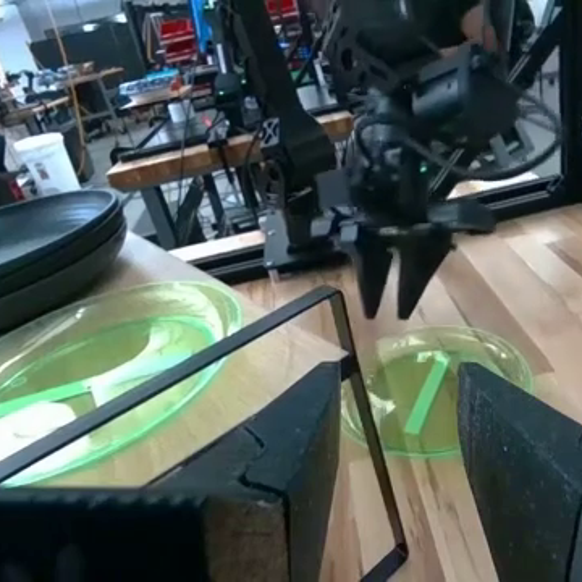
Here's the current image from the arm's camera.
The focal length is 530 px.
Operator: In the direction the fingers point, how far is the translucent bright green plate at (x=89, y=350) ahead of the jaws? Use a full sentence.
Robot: The along-axis distance from the fingertips to the translucent bright green plate at (x=89, y=350) works out to 15.5 cm.
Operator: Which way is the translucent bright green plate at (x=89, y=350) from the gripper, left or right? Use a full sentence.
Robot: With respect to the fingers, the translucent bright green plate at (x=89, y=350) is located on the left.
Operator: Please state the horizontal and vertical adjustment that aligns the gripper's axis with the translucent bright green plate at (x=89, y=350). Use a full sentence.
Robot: The in-plane displacement from the gripper axis to the translucent bright green plate at (x=89, y=350) amounts to 15.4 cm left and 6.7 cm down.
